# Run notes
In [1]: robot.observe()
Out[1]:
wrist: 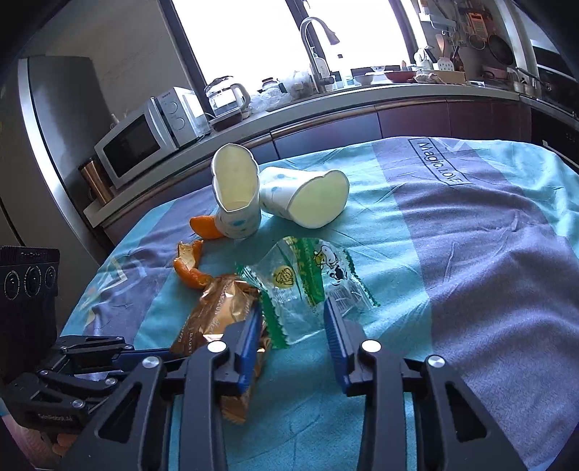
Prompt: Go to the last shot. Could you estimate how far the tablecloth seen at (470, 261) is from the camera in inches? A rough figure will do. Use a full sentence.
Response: The depth at the tablecloth seen at (470, 261) is 5 inches.

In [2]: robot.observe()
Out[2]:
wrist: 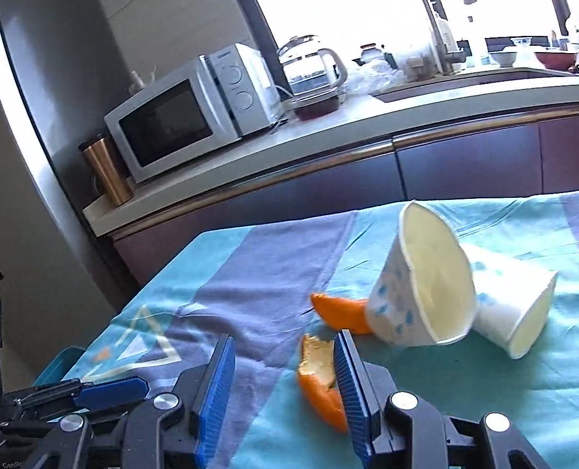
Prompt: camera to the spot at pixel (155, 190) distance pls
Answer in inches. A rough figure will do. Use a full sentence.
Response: The depth at the spot at pixel (155, 190) is 28 inches.

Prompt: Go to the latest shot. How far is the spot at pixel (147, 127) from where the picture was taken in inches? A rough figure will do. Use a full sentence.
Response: The distance between the lens and the spot at pixel (147, 127) is 32 inches.

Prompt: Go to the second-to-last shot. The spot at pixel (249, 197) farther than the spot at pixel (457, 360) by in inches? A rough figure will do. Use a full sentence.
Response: The depth of the spot at pixel (249, 197) exceeds that of the spot at pixel (457, 360) by 4 inches.

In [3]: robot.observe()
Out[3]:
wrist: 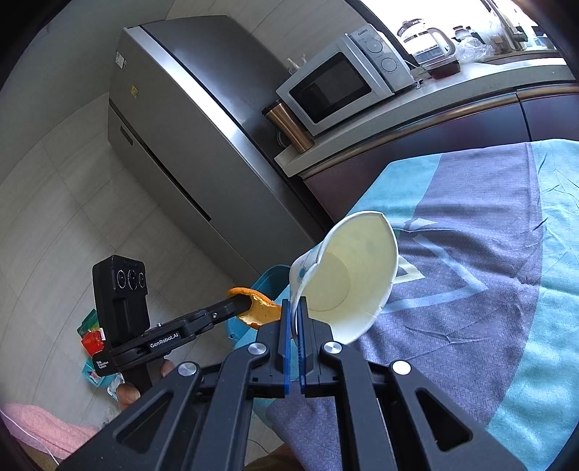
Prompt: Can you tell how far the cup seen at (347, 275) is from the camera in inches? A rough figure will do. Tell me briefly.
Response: The depth of the cup seen at (347, 275) is 6 inches.

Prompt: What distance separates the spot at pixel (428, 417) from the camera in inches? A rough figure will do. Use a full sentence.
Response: Relative to the camera, the spot at pixel (428, 417) sits at a depth of 2 inches.

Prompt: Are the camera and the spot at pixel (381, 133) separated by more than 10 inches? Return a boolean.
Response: True

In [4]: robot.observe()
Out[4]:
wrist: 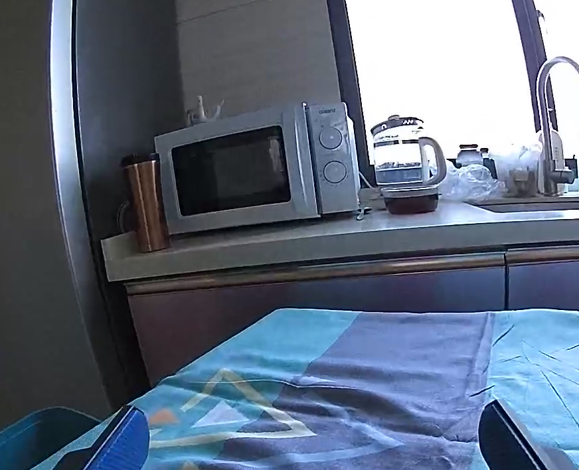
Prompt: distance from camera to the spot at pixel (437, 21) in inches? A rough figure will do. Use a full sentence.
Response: Measured from the camera, the spot at pixel (437, 21) is 48 inches away.

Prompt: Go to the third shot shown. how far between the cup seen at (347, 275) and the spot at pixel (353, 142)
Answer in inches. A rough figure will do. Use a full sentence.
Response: In the real scene, the cup seen at (347, 275) and the spot at pixel (353, 142) are separated by 19 inches, point to point.

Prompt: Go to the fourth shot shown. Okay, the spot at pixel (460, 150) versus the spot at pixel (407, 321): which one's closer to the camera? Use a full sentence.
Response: The nearer to the camera, of the spot at pixel (460, 150) and the spot at pixel (407, 321), is the spot at pixel (407, 321).

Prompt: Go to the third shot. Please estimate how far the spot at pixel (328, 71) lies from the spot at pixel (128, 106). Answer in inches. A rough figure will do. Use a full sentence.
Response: From the spot at pixel (328, 71) to the spot at pixel (128, 106) it is 35 inches.

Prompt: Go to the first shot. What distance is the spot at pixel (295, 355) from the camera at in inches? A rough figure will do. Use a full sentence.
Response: The distance between the lens and the spot at pixel (295, 355) is 5 inches.

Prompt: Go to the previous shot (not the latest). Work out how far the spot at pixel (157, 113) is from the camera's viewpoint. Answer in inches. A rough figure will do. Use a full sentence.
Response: The camera sees the spot at pixel (157, 113) at a depth of 25 inches.

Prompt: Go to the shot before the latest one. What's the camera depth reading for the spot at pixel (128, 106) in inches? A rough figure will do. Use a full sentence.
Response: The spot at pixel (128, 106) has a depth from the camera of 26 inches.

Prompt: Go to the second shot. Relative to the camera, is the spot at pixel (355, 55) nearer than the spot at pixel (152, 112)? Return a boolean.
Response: False

